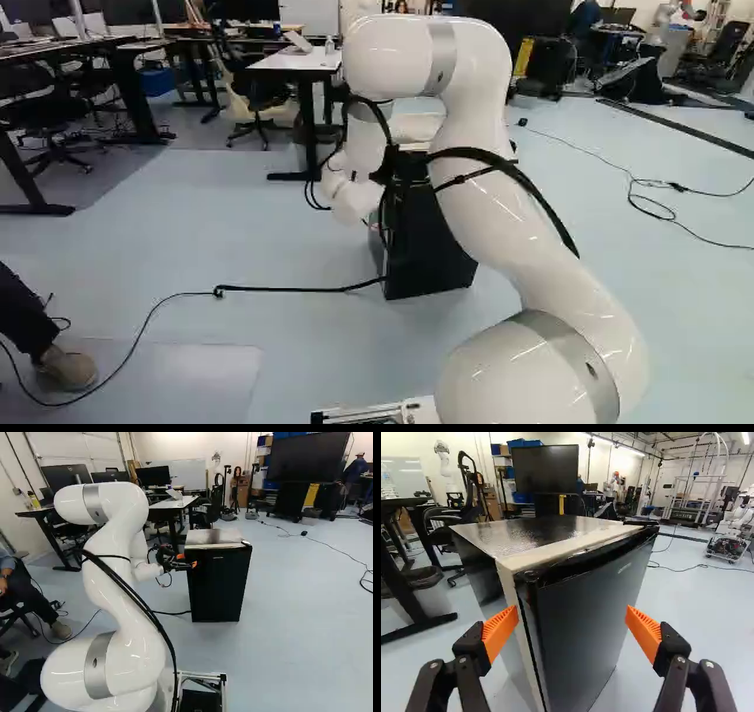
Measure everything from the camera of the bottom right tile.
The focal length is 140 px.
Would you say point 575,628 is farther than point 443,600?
No

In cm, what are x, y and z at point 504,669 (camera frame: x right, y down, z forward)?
(-39.2, 52.0, 78.9)

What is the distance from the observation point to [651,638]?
125 mm

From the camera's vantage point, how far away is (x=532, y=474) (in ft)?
10.519

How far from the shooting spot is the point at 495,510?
4.246 m

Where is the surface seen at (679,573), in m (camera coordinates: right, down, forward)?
(1.475, -0.073, 1.918)

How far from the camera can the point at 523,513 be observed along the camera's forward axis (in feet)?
14.807

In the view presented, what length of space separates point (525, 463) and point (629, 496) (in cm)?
593.7

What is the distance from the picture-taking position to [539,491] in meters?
3.554

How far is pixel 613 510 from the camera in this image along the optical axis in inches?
201.22

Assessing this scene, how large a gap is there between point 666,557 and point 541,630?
110.59 inches

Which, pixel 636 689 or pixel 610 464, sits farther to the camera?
pixel 610 464

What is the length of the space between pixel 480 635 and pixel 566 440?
7.079 metres

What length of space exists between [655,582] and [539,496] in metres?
3.530

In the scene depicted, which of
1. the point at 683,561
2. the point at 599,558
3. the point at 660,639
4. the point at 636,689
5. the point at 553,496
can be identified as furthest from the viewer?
the point at 553,496

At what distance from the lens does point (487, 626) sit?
13.7 centimetres

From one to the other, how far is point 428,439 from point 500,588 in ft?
16.957

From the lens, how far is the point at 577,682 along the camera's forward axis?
360 millimetres

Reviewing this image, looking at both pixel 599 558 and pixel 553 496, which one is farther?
pixel 553 496

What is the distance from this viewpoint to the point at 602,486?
6.743 metres

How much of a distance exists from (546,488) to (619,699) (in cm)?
408.9

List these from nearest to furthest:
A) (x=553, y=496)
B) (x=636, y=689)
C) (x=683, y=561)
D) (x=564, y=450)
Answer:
(x=636, y=689), (x=683, y=561), (x=564, y=450), (x=553, y=496)

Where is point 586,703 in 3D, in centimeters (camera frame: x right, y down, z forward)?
(5.4, 49.7, 54.6)
